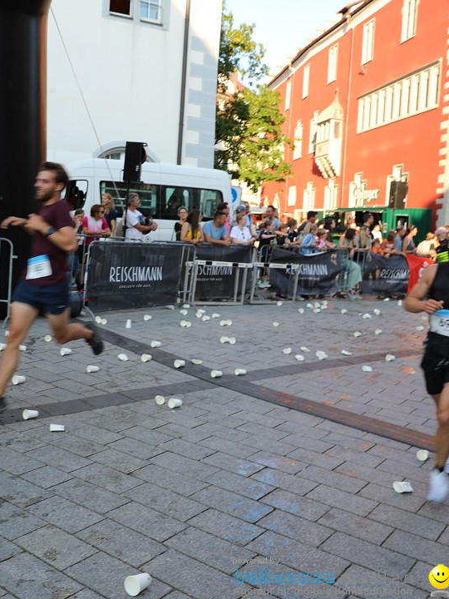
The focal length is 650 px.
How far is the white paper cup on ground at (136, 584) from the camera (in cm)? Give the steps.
Opposite edges: (123, 583), (151, 582)
True span ≈ 12.0 cm
Apparent span = sqrt((151 - 123)^2 + (583 - 582)^2) = 28 px
Distance from the camera = focal length * true span / apparent span = 650 * 12.0 / 28 = 278.6 cm
